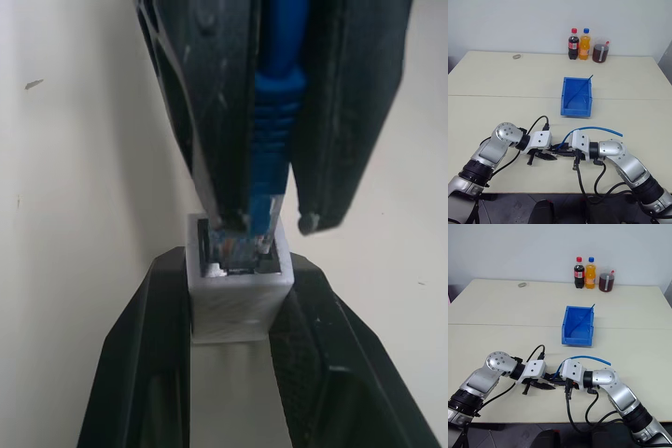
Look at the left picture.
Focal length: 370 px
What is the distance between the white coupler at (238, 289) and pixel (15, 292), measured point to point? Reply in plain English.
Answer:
The straight-line distance between the white coupler at (238, 289) and pixel (15, 292) is 6.9 centimeters.
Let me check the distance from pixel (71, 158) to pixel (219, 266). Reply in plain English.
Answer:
The straight-line distance between pixel (71, 158) and pixel (219, 266) is 7.7 centimeters.
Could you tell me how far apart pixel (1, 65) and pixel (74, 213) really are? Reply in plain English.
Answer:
Going straight from pixel (1, 65) to pixel (74, 213) covers 7.4 centimeters.
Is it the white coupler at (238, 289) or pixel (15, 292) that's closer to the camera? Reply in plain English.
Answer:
Of the white coupler at (238, 289) and pixel (15, 292), the lower depth value goes to the white coupler at (238, 289).
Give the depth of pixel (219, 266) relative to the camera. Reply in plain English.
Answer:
From the lens, pixel (219, 266) is about 7.2 centimeters away.
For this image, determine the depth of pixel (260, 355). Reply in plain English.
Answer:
The camera depth at pixel (260, 355) is 9.2 centimeters.
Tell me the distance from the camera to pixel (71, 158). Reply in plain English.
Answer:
The camera is separated from pixel (71, 158) by 12.2 centimeters.
